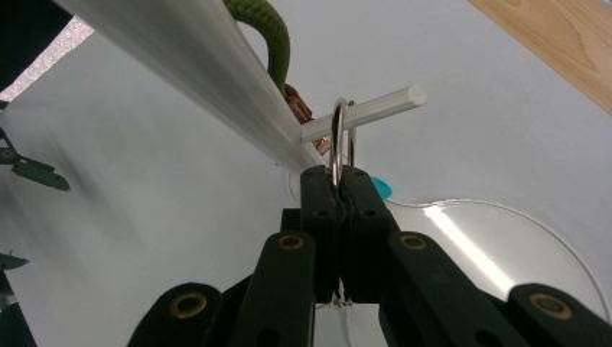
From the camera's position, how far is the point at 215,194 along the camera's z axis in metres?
0.28

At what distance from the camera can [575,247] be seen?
0.22 metres

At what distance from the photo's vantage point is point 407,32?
0.27 metres

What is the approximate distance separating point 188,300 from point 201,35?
4.9 cm

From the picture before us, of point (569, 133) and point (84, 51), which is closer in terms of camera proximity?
point (569, 133)

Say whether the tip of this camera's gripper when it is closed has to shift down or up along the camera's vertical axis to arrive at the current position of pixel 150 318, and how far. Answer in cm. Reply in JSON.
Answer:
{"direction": "down", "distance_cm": 1.8}

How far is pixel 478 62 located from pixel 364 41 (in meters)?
0.10

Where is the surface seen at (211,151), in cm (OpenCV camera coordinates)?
(-8.7, -2.0, 29.2)

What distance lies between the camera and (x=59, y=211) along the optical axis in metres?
0.32

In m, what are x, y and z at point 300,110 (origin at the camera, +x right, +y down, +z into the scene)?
(-0.002, -0.027, 0.136)

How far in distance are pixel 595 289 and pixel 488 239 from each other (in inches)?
2.69

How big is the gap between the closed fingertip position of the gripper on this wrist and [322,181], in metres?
0.006

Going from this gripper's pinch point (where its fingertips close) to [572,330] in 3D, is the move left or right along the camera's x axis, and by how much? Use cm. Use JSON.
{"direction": "right", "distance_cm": 3.3}

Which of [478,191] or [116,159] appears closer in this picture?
[478,191]

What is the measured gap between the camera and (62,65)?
347 mm

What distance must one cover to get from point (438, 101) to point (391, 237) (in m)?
0.21

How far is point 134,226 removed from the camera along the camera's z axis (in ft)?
0.97

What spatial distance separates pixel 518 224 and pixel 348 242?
7.75 inches

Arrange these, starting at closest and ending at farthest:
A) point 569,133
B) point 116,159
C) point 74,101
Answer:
point 569,133, point 116,159, point 74,101

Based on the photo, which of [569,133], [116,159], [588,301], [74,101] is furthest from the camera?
[74,101]

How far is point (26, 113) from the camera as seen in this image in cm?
34.7

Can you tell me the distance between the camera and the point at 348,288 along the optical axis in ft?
0.27

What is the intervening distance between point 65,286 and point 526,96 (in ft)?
1.45

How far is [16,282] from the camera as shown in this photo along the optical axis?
0.32 m

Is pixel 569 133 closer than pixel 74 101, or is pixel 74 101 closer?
pixel 569 133

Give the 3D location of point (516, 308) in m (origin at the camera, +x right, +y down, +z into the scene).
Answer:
(0.037, 0.024, 0.055)

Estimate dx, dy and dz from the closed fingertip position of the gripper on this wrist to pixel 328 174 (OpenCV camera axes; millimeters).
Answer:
(0, -6, 7)
